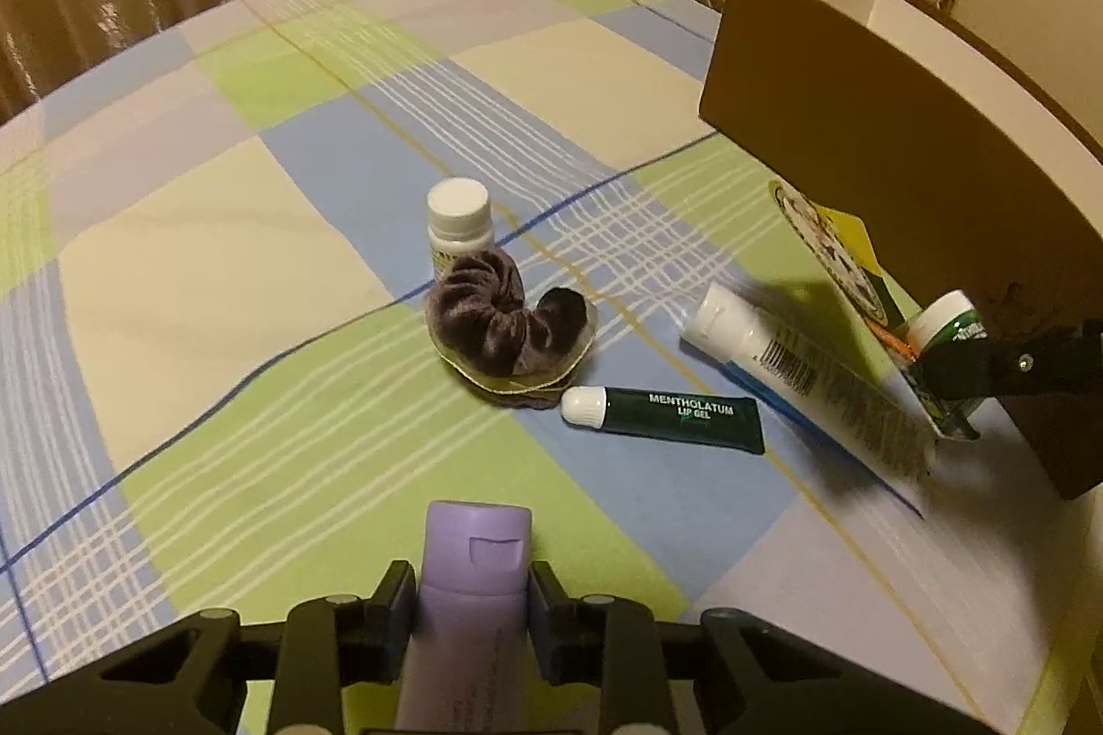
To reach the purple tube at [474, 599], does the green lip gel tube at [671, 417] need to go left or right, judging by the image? left
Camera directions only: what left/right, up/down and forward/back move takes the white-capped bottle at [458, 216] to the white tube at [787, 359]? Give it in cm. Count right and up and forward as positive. [+13.1, -5.4, -0.8]
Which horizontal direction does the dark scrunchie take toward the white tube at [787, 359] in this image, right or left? right
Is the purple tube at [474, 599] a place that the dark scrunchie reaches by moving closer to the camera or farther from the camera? closer
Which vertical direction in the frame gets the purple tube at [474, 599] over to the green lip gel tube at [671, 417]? up
